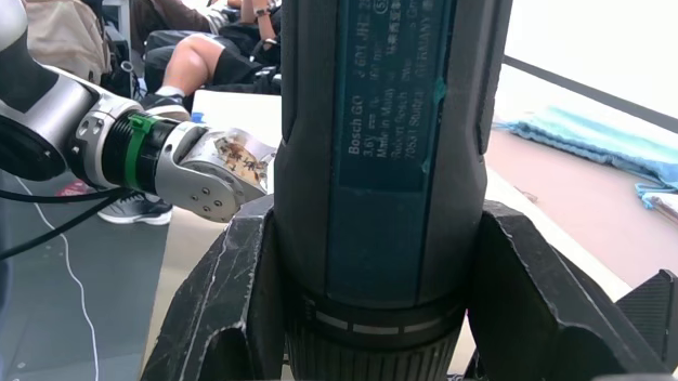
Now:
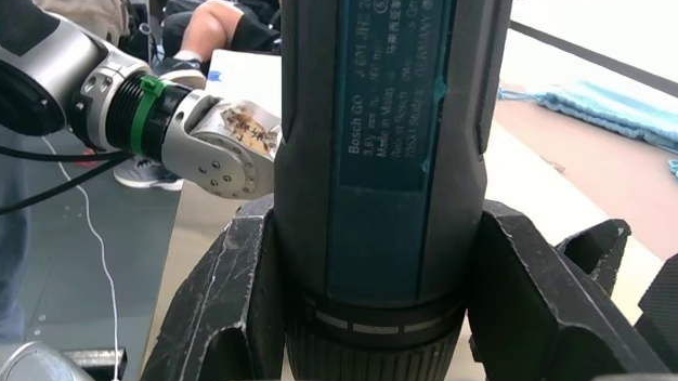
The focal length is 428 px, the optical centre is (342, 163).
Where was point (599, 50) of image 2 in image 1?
[568, 75]
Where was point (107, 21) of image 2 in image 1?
[89, 59]
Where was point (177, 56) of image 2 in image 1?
[159, 92]
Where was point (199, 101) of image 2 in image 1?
moved
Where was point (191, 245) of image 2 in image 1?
hidden
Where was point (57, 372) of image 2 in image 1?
out of view
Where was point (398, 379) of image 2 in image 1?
on the gripper
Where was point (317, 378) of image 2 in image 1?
on the gripper
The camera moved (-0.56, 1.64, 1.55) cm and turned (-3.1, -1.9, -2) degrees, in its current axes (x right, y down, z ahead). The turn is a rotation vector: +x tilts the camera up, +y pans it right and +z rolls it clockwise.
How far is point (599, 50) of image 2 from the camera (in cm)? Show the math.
In image 1: (568, 75)
Lens distortion: small
With the camera's turn undone = (568, 75) rotated by (3.1, 1.9, 2) degrees = (593, 57)
Parallax in y = 57 - 50 = 7 px, too small to triangulate
Depth by eye ≈ 104.2 cm
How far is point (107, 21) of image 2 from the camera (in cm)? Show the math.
In image 1: (89, 59)
Lens distortion: small
With the camera's turn undone = (89, 59) rotated by (3.1, 1.9, 2) degrees = (108, 28)
Parallax in y = 28 - 21 = 7 px, too small to triangulate
Depth by eye ≈ 116.9 cm
